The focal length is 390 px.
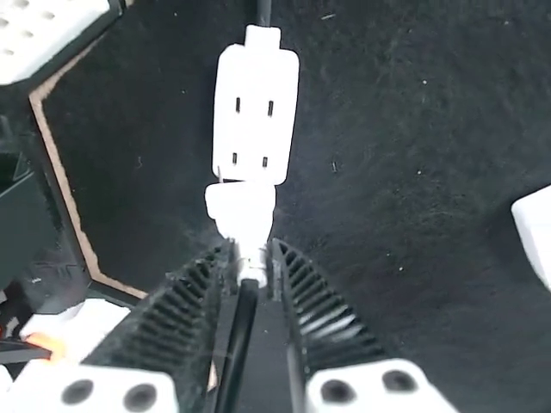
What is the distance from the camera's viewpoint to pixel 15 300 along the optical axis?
8.05 inches

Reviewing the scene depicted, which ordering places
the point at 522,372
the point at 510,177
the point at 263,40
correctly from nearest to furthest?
the point at 263,40
the point at 510,177
the point at 522,372

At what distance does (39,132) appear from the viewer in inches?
6.50

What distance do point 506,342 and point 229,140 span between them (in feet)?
0.610

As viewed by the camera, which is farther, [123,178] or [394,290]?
[394,290]

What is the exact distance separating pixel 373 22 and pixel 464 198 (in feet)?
0.277

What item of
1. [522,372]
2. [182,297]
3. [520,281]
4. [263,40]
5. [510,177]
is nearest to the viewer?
[182,297]

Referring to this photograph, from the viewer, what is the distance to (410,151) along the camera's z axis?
161mm

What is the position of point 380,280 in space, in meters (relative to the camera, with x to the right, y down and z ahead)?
(0.055, 0.039, 0.194)

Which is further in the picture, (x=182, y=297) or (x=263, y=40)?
(x=263, y=40)

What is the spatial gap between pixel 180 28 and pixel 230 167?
54 millimetres

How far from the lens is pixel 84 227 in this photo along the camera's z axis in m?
0.189

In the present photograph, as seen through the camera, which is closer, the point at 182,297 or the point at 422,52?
the point at 182,297

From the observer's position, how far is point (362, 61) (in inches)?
5.72

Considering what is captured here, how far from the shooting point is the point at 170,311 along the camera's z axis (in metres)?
0.094

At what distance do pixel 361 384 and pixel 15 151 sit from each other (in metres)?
0.165

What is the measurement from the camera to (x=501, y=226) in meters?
0.176

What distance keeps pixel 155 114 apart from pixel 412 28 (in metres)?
0.103

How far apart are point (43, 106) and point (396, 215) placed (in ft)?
0.515

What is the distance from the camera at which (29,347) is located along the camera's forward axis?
0.196 metres

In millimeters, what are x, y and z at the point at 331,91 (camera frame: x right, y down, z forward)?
(23, -43, 151)

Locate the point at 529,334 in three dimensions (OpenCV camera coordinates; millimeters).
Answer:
(137, 70, 207)

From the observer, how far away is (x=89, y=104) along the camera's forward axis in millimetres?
159
